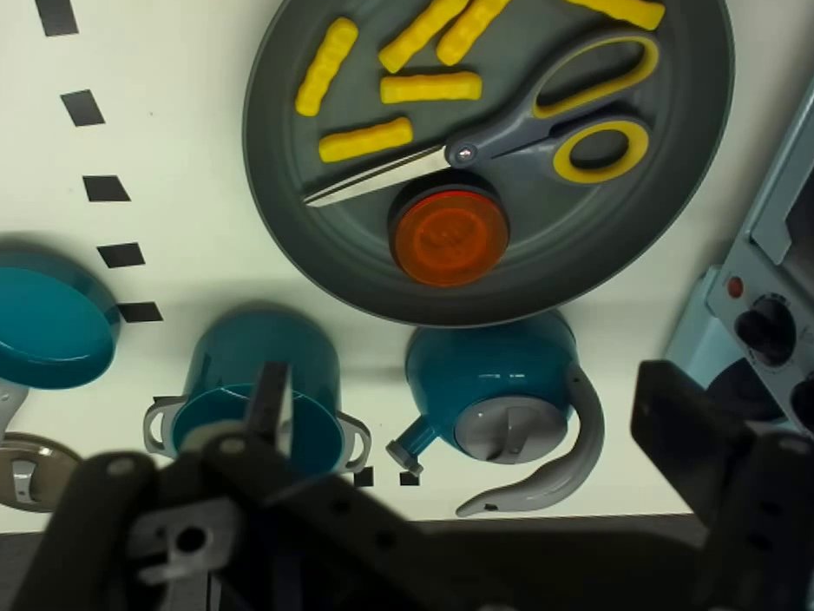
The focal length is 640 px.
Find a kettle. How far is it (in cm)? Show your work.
Location: (496, 379)
Opposite edges: (406, 429), (600, 403)
Apparent size = √((600 - 406)² + (429 - 403)²) = 196 px
Real size ≈ 12.6 cm
Depth = focal length · real size / apparent size = 640 · 12.6 / 196 = 41.1 cm
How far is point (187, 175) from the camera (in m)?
0.39
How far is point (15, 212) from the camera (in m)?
0.40
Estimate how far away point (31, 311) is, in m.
0.45
